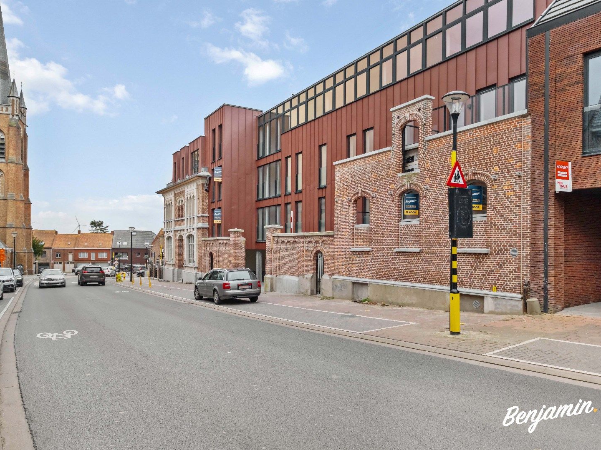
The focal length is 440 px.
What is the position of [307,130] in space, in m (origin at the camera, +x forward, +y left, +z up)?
(28.79, -0.47, 6.13)

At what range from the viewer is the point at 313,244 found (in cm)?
2201

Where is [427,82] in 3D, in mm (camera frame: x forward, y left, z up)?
(19857, -5644, 6377)

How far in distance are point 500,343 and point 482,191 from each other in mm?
5990

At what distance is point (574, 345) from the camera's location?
867cm

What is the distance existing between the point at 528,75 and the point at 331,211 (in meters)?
14.5

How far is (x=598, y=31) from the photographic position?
11566 mm

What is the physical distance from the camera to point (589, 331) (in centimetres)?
983

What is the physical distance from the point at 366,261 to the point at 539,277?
716 cm

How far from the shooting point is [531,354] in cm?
812

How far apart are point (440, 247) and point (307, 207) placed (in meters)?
14.5

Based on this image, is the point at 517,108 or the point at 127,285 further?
the point at 127,285

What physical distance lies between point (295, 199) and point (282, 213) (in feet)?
6.65

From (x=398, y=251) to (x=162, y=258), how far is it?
1386 inches

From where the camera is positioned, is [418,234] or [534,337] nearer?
[534,337]

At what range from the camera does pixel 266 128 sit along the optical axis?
117ft

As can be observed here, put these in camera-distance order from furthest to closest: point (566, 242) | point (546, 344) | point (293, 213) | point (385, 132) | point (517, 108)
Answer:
point (293, 213) → point (385, 132) → point (517, 108) → point (566, 242) → point (546, 344)

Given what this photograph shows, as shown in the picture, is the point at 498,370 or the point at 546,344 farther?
the point at 546,344

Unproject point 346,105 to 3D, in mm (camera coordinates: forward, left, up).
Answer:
(25091, -2598, 6754)

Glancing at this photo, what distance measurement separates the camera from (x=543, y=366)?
7332 mm

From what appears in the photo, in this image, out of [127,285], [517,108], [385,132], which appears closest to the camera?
[517,108]

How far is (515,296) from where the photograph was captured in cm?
1251

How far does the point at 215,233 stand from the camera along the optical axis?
37.4 meters
